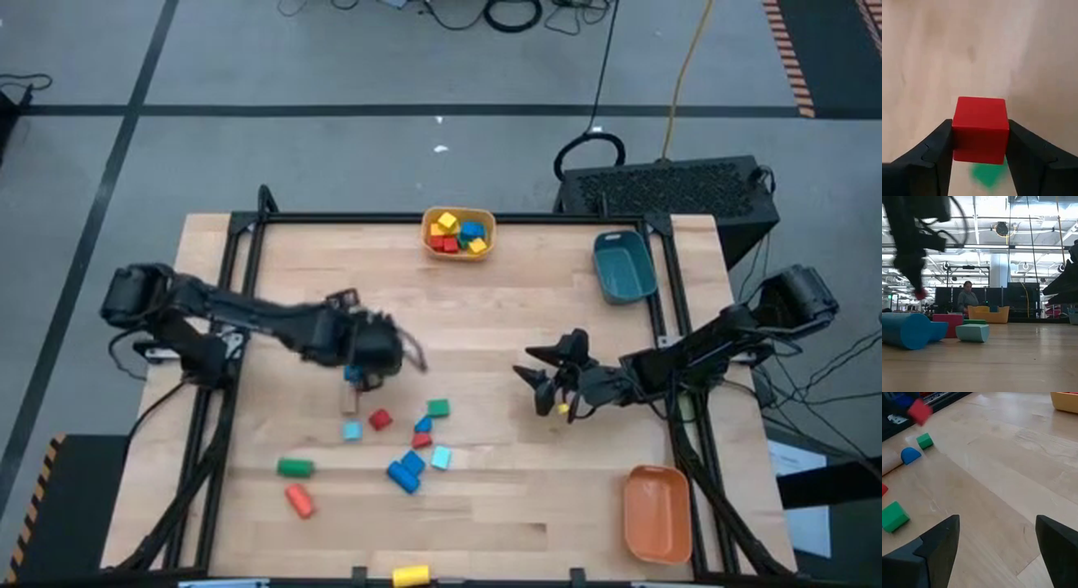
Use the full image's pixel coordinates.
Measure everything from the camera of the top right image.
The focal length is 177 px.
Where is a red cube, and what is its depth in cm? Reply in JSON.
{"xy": [980, 129], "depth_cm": 9.0}
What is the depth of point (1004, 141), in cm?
9.2
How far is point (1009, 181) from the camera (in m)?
0.181
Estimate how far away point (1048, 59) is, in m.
0.160
